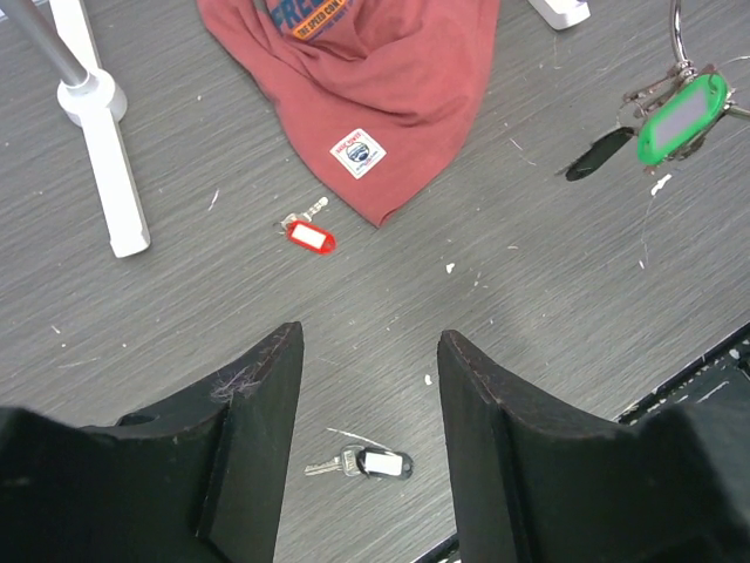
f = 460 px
If a box is put right beside the green tag at (683, 120) on its left-hand side in the picture, is it horizontally closer to the red-tagged key at (302, 233) than the green tag at (683, 120) is?

yes

If a vertical line swept across the image from right to left, which would it hit last: the green tag at (683, 120) or the red-tagged key at (302, 233)?

the red-tagged key

In a coordinate system for this image where y increases upward, would the green tag at (683, 120) get a lower y value than the red-tagged key at (302, 233)?

no

